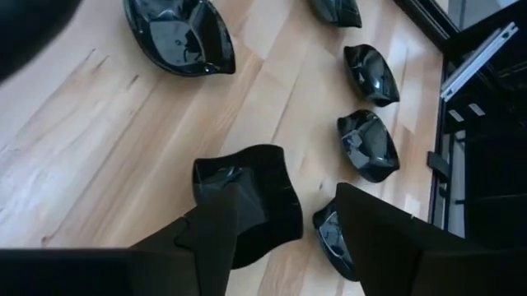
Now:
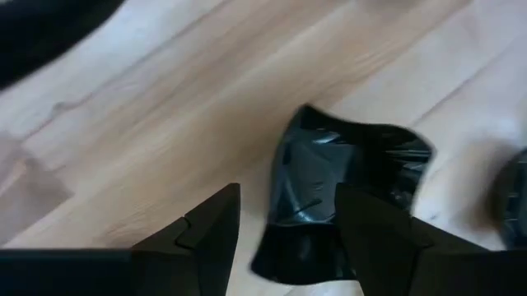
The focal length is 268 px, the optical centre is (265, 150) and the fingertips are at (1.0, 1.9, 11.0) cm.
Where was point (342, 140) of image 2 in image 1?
[238, 167]
